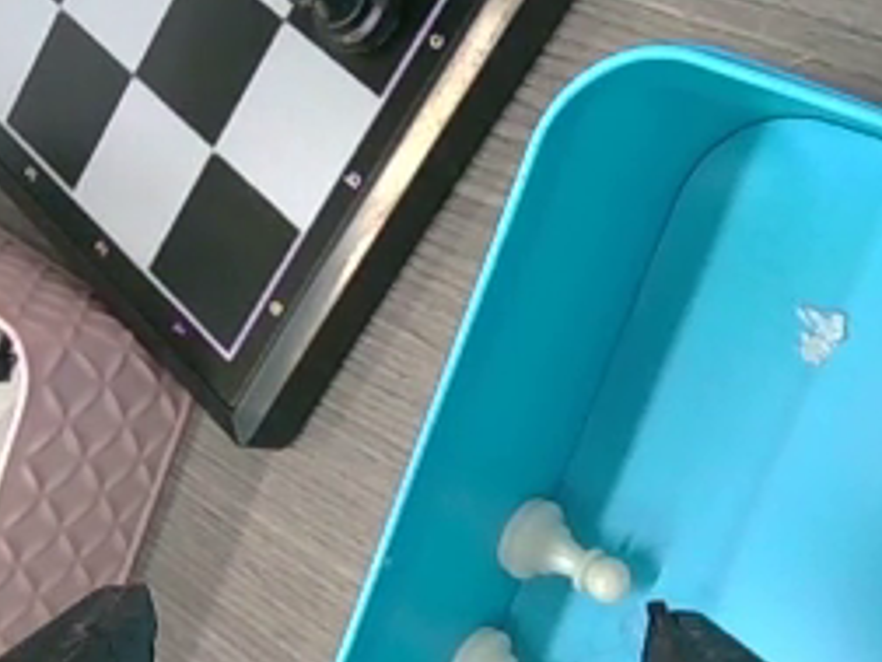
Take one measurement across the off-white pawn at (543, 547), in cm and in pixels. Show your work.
Physical size ≈ 2.2 cm
Opposite edges: (510, 518), (602, 600)
Size in pixels = √((602 - 510)² + (600 - 518)²) = 123 px
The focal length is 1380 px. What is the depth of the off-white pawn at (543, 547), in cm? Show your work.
Depth = focal length · physical size / size in pixels = 1380 · 2.2 / 123 = 24.7 cm
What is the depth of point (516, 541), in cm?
25.5
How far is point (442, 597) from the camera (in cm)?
24.4
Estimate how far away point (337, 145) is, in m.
0.277
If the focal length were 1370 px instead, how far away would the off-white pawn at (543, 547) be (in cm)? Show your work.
Depth = focal length · physical size / size in pixels = 1370 · 2.2 / 123 = 24.5 cm
